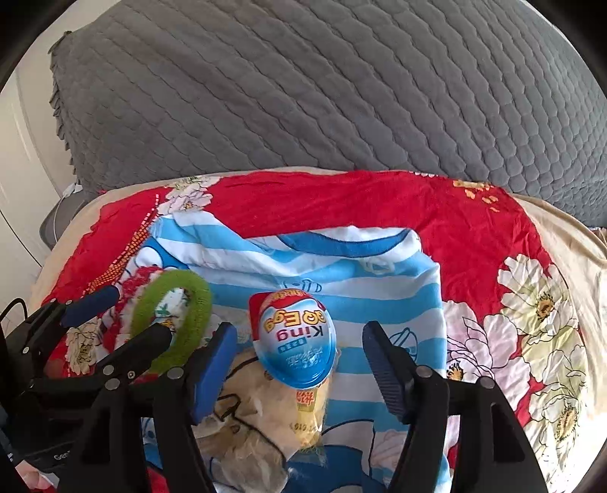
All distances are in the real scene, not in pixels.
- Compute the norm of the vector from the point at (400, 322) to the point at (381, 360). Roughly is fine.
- 4 inches
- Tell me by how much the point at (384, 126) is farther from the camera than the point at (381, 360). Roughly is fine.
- 10 inches
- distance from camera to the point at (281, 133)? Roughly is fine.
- 14 inches
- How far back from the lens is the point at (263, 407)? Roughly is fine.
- 4 inches
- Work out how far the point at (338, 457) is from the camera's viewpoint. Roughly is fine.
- 5 inches
